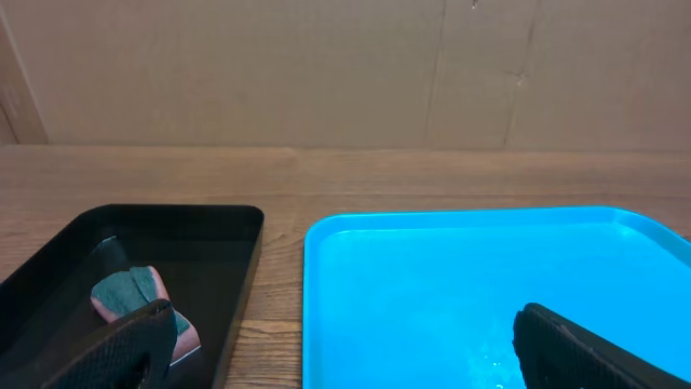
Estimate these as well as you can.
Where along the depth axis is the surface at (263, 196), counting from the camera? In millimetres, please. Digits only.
466
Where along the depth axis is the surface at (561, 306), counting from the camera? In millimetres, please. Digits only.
308
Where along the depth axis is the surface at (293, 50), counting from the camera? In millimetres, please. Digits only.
545
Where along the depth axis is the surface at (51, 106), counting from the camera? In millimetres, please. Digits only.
581
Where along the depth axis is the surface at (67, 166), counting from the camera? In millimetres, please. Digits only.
529
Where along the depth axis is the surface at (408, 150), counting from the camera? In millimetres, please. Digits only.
604
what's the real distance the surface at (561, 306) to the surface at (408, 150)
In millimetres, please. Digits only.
354
